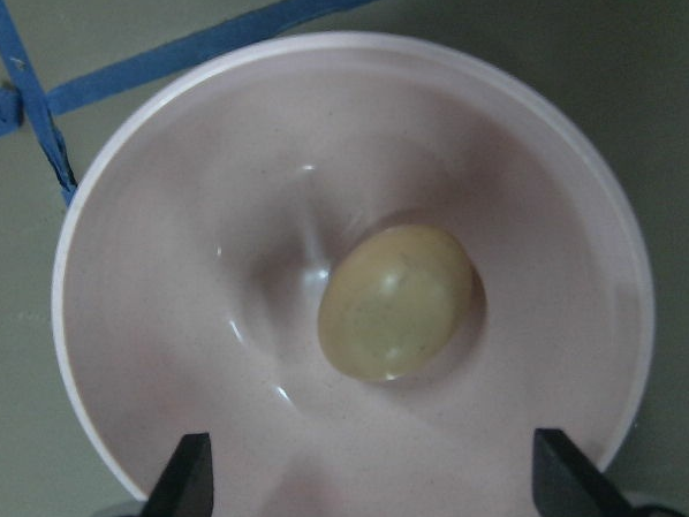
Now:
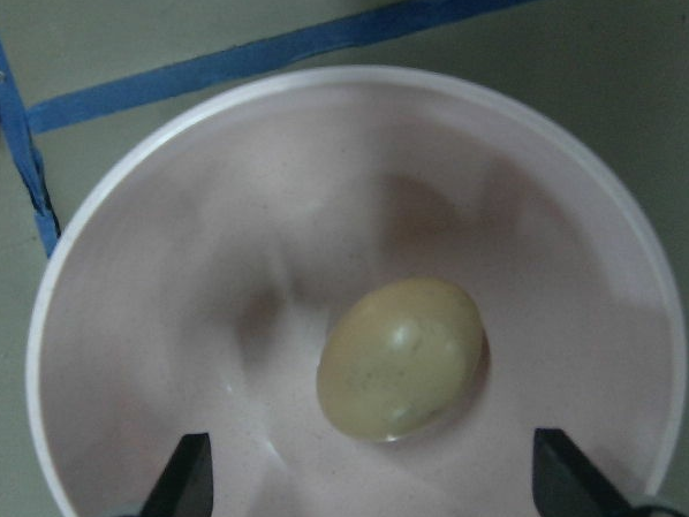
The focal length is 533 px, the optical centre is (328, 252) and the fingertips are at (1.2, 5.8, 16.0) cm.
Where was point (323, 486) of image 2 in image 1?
[334, 430]
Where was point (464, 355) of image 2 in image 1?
[453, 294]
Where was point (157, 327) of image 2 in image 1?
[172, 287]
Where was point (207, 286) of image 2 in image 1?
[217, 246]
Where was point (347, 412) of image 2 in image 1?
[348, 356]
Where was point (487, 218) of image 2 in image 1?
[474, 170]
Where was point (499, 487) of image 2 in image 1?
[495, 427]
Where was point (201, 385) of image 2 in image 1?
[218, 340]
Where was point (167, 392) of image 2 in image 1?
[188, 347]
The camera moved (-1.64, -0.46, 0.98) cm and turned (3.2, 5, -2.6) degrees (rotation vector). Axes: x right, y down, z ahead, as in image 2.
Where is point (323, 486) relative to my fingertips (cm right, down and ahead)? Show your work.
In image 1: (334, 430)
Lens distortion: small
Corrected for the turn = (334, 430) rotated by (-3.2, -5, 2.6) degrees = (278, 463)
Parallax in x = 278 - 323 = -45 px
Pixels from centre = 278 - 328 = -50 px
Depth = (focal length * move right - pixels from centre * move ahead) / parallax = (533 * (-1.64) - (-50) * 0.98) / (-45) = (-874.12 - (-49)) / (-45) = -825.12 / (-45) = 18.3 cm
Right of the camera = (x - centre x) * depth / focal length = (323 - 328) * 18.3 / 533 = -0.2 cm
Down from the camera = (y - centre y) * depth / focal length = (486 - 252) * 18.3 / 533 = 8.0 cm
Offset = (right, down, depth) - fingertips = (-0.2, 8.0, 18.3) - (1.2, 5.8, 16.0) = (-1.4, 2.2, 2.3) cm
Between the fingers? no
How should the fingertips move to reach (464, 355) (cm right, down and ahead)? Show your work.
In image 1: (453, 294)
Lens distortion: small
Corrected for the turn = (453, 294) rotated by (-3.2, -5, 2.6) degrees = (403, 328)
Parallax in x = 403 - 464 = -61 px
Pixels from centre = 403 - 328 = 75 px
Depth = (focal length * move right - pixels from centre * move ahead) / parallax = (533 * (-1.64) - 75 * 0.98) / (-61) = (-874.12 - 73.5) / (-61) = -947.62 / (-61) = 15.5 cm
Right of the camera = (x - centre x) * depth / focal length = (464 - 328) * 15.5 / 533 = 4.0 cm
Down from the camera = (y - centre y) * depth / focal length = (355 - 252) * 15.5 / 533 = 3.0 cm
Offset = (right, down, depth) - fingertips = (4.0, 3.0, 15.5) - (1.2, 5.8, 16.0) = (2.8, -2.8, -0.5) cm
Between the fingers? no
